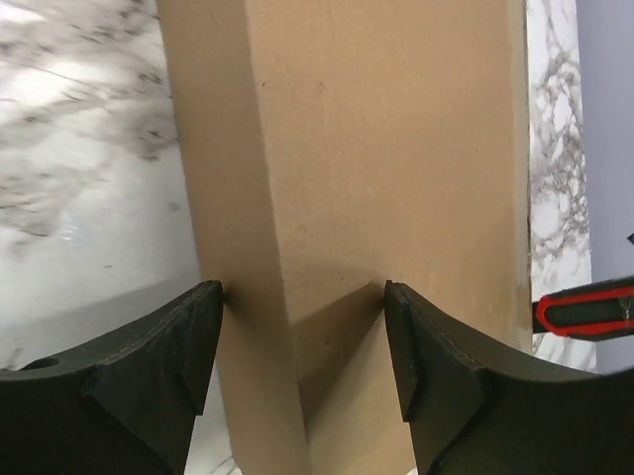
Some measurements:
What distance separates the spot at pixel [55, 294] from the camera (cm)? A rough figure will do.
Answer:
13 cm.
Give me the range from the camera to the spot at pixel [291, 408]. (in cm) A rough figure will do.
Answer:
13 cm.
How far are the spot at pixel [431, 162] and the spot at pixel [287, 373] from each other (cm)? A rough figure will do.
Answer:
10 cm.
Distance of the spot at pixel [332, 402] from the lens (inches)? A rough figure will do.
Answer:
5 in.
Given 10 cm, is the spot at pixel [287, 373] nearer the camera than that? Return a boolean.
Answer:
False
